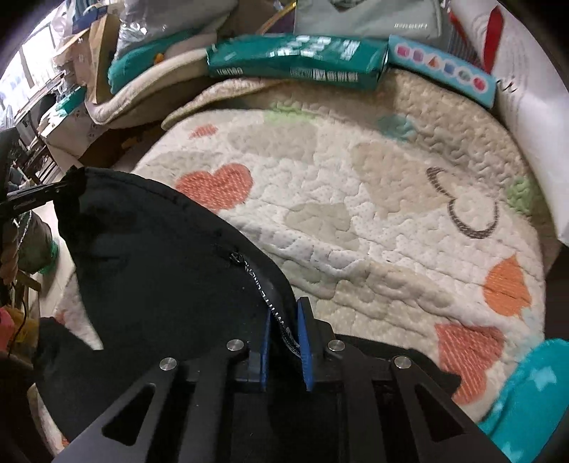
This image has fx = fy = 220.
7.3 cm — is the surface at column 360, row 319 closer than that to the camera? no
70 cm — is the surface at column 226, row 81 closer than that to the camera? yes
9 cm — is the surface at column 415, row 316 closer than that to the camera? no
50 cm — is the surface at column 409, row 153 closer than that to the camera? yes
8 cm — is the surface at column 157, row 200 closer than that to the camera? no
